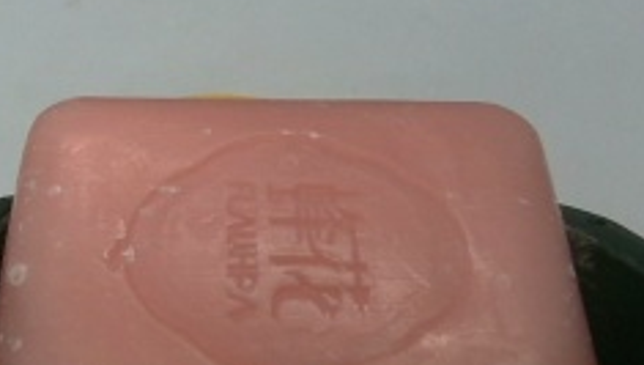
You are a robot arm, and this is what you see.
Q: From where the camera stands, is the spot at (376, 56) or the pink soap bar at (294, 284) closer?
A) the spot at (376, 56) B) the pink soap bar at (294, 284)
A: B
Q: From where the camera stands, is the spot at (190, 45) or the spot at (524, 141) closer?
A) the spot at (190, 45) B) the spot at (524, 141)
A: B
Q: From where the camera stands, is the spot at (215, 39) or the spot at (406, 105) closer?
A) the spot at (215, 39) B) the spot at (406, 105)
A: B
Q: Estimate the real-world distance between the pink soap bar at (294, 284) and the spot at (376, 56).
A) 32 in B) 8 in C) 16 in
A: B
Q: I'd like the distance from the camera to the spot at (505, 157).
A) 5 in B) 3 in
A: B
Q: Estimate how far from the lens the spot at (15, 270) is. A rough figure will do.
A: 3 in
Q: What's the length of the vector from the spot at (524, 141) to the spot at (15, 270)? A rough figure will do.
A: 3 in
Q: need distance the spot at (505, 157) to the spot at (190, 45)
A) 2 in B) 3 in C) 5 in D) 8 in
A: D
